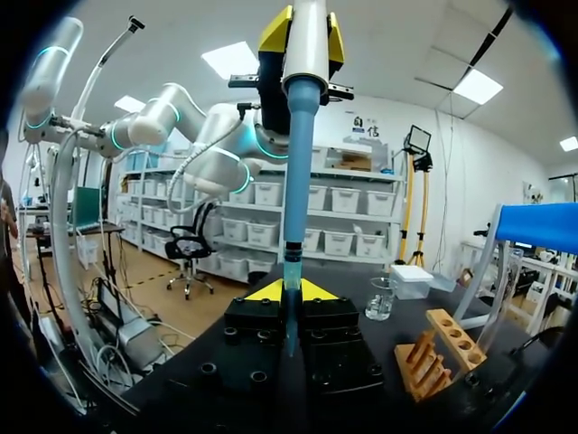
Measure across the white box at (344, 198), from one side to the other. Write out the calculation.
Real span ≈ 22.7 cm
Edges: (343, 211), (345, 188)
Apparent span = √((345 - 343)² + (211 - 188)²) = 23 px
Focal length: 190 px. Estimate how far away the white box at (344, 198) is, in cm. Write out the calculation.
Distance from the camera = focal length · real span / apparent span = 190 · 22.7 / 23 = 187.5 cm
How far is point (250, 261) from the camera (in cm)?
202.1
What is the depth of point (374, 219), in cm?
172.0
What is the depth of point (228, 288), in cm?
193.1
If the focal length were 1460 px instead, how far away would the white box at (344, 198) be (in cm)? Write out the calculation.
Distance from the camera = focal length · real span / apparent span = 1460 · 22.7 / 23 = 1441.0 cm
